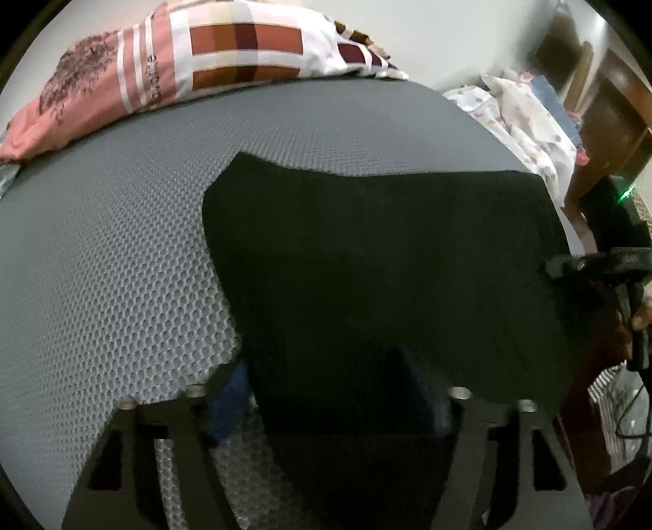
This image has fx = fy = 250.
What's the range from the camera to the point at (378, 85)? About 356 millimeters.
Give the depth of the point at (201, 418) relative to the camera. About 63 millimeters.
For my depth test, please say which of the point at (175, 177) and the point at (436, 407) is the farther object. The point at (175, 177).
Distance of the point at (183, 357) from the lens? About 105 millimeters.
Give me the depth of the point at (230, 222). About 138 millimeters.
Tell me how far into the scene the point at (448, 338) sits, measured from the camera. About 125 millimeters.
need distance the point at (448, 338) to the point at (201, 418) About 124 millimeters.
